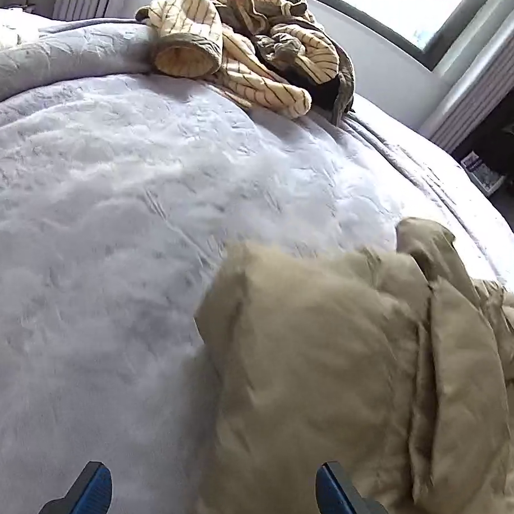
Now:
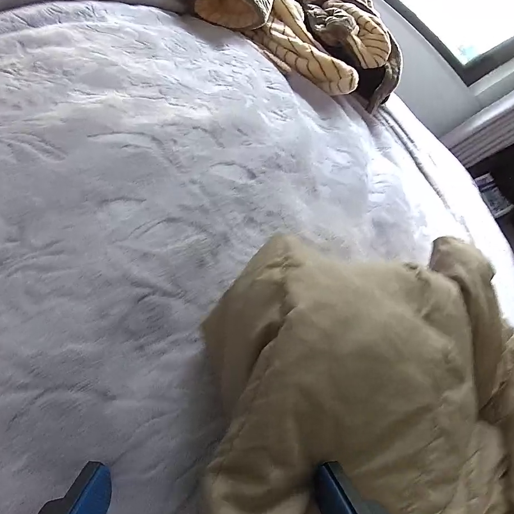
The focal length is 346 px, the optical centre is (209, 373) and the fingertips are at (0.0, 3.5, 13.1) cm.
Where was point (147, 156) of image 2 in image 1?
[135, 212]
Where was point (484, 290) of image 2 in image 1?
[444, 256]
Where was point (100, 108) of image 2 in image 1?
[93, 179]
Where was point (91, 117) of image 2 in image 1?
[88, 188]
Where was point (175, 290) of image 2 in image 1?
[169, 304]
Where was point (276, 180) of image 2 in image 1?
[242, 209]
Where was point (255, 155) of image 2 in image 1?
[222, 193]
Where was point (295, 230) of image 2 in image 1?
[262, 245]
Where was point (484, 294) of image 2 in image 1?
[445, 260]
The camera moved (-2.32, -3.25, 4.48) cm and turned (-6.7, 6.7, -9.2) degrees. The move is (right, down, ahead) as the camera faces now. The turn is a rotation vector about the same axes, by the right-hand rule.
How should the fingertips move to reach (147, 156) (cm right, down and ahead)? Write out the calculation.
In image 1: (135, 212)
Lens distortion: too large to triangulate
Estimated depth ≈ 16.0 cm
Right of the camera ≈ -3.4 cm
Down from the camera ≈ -11.8 cm
Offset = (right, down, depth) − fingertips = (-3.4, -11.8, 16.0) − (0.0, 3.5, 13.1) = (-3.4, -15.3, 2.9) cm
Would closing now pinch that exact spot? no
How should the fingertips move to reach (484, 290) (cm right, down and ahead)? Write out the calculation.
In image 1: (444, 256)
Lens distortion: too large to triangulate
Estimated depth ≈ 19.3 cm
Right of the camera ≈ 20.6 cm
Down from the camera ≈ -6.2 cm
Offset = (right, down, depth) − fingertips = (20.6, -6.2, 19.3) − (0.0, 3.5, 13.1) = (20.6, -9.7, 6.2) cm
Would closing now pinch that exact spot? no
